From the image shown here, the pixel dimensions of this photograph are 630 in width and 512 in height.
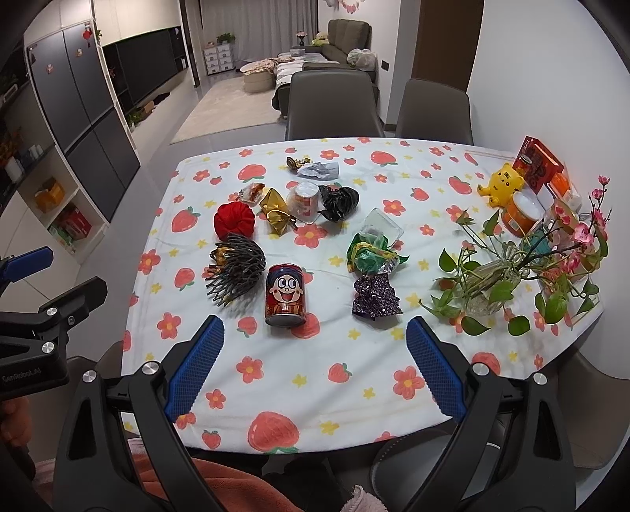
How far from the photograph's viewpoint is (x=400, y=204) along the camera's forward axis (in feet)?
1.800

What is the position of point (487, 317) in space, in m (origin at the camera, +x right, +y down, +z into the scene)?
(0.346, 0.128, 0.382)

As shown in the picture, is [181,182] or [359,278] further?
[181,182]

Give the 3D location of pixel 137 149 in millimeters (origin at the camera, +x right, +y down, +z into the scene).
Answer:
(-2178, -1281, 2183)

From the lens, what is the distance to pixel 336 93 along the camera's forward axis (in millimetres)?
935

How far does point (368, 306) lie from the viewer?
384mm

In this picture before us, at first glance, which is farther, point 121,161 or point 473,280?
point 121,161

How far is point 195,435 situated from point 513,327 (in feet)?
1.717

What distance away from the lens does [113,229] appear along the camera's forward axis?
1.530m

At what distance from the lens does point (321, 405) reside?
1.038 ft

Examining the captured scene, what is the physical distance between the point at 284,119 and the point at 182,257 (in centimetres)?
240.1

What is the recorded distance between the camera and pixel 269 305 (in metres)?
0.355

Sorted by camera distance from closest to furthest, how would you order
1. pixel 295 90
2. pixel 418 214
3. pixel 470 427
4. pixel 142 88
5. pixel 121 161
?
pixel 470 427
pixel 418 214
pixel 295 90
pixel 121 161
pixel 142 88

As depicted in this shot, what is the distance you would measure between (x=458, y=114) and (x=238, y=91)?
3.483 metres

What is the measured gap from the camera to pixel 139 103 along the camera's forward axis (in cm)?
208.2

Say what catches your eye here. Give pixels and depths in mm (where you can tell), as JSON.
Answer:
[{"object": "clear cup", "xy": [303, 199]}, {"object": "red cartoon can", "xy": [284, 294], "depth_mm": 357}, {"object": "orange tub", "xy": [521, 215], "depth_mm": 450}, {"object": "purple wrapper", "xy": [375, 296], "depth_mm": 376}, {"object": "flowered tablecloth", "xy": [354, 373], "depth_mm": 344}, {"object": "red cloth ball", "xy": [234, 220], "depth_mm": 447}]

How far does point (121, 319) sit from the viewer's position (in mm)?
1106

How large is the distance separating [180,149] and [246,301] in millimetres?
2484
